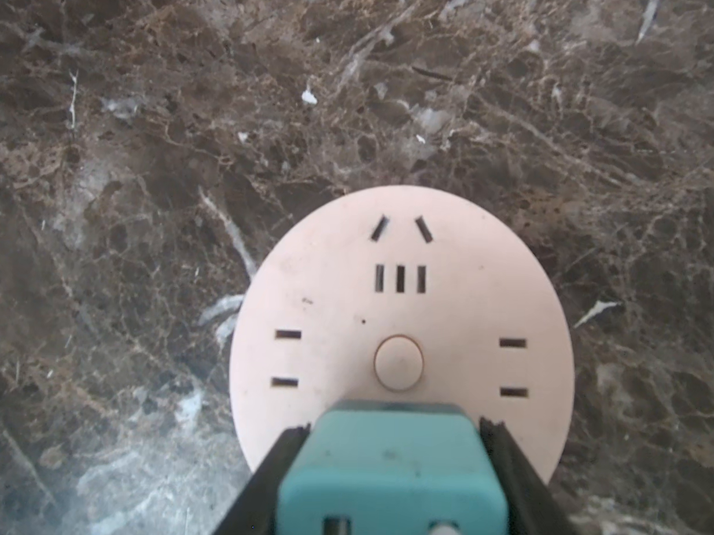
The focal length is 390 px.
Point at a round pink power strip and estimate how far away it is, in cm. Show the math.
Position in the image: (401, 299)
Edges: (236, 324), (569, 337)
Apparent size = √((569 − 236)² + (337 − 324)²) = 333 px
Actual size ≈ 9.8 cm
Distance = focal length × actual size / apparent size = 390 × 9.8 / 333 = 11.5 cm
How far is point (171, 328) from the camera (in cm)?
14.8
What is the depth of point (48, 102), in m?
0.17
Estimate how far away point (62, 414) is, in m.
0.14
